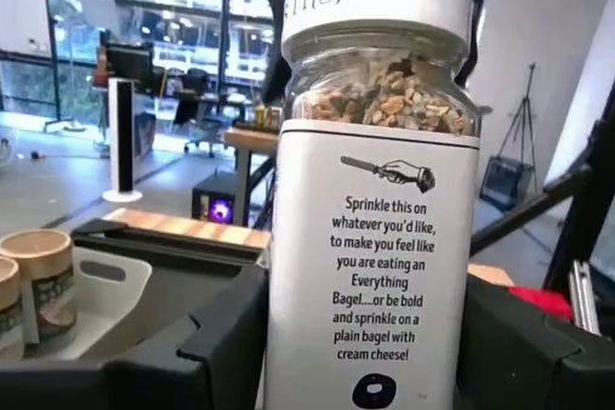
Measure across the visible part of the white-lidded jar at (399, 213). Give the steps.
Physical size ≈ 4.1 cm
Opposite edges: (274, 206), (470, 217)
Size in pixels = √((470 - 274)² + (217 - 206)²) = 196 px
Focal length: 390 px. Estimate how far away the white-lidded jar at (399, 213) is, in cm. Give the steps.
Depth = focal length · physical size / size in pixels = 390 · 4.1 / 196 = 8.2 cm
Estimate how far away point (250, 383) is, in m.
0.083
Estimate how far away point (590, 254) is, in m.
0.530
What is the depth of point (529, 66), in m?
4.012
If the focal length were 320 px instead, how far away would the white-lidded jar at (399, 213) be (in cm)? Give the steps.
Depth = focal length · physical size / size in pixels = 320 · 4.1 / 196 = 6.7 cm
